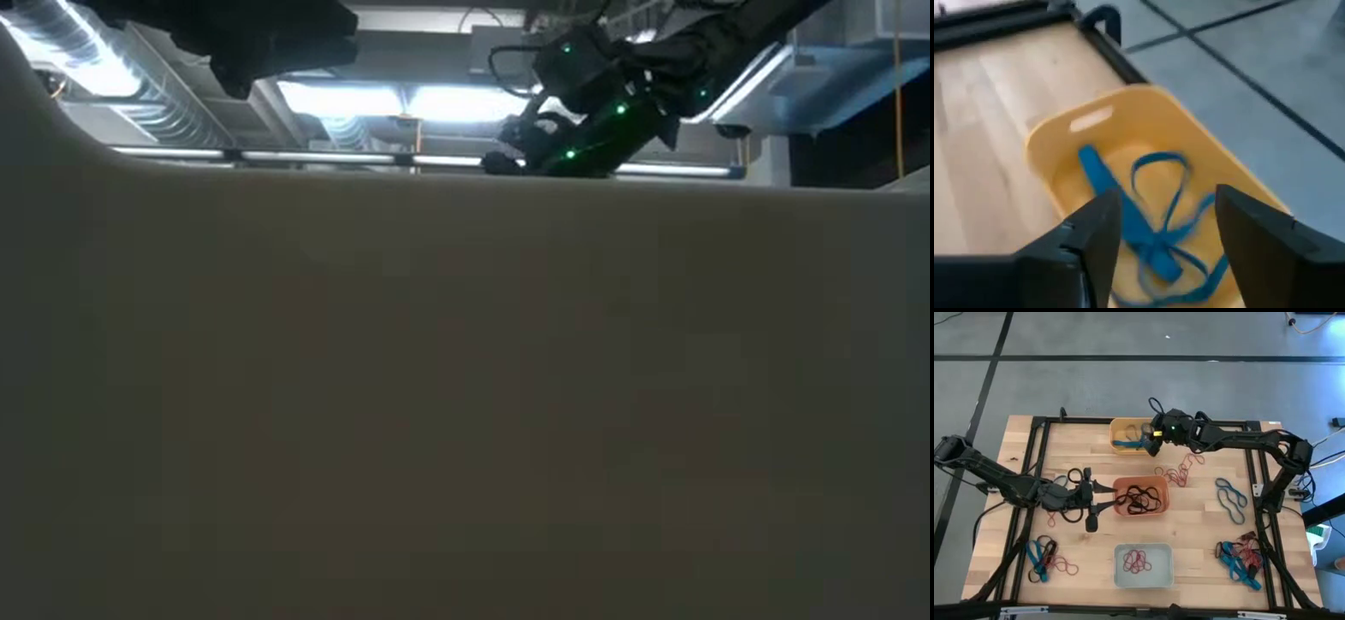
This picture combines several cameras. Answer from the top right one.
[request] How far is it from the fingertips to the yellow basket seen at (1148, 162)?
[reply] 20.0 cm
